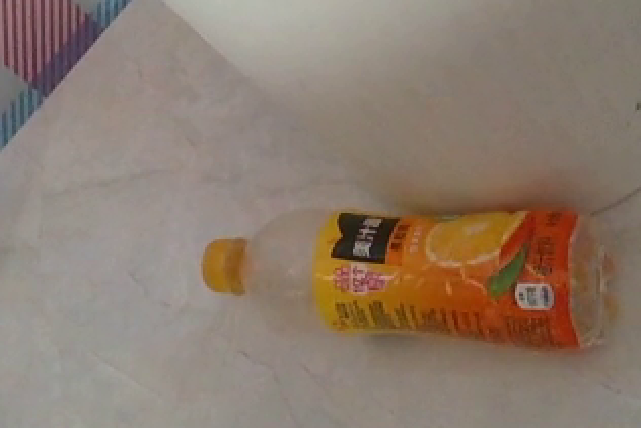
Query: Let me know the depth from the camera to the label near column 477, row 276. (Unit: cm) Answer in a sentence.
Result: The label near column 477, row 276 has a depth from the camera of 33.7 cm.
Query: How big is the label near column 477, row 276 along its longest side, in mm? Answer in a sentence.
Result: The true length of the label near column 477, row 276, not its pixel size, is 115 mm.
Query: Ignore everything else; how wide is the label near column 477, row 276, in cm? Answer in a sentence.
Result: The true width of the label near column 477, row 276 is 5.0 cm.
